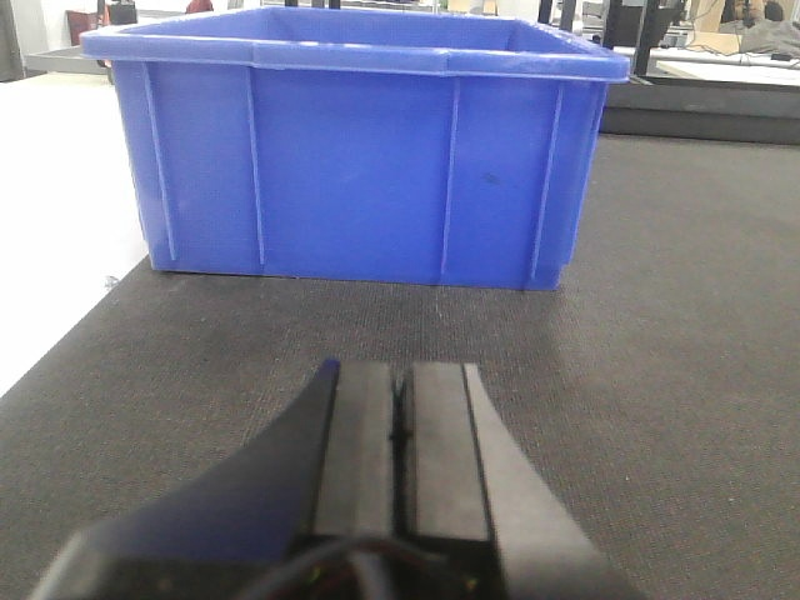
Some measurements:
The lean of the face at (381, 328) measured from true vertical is 90 degrees.
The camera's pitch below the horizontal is 27 degrees.
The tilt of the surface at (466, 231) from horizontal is 88 degrees.
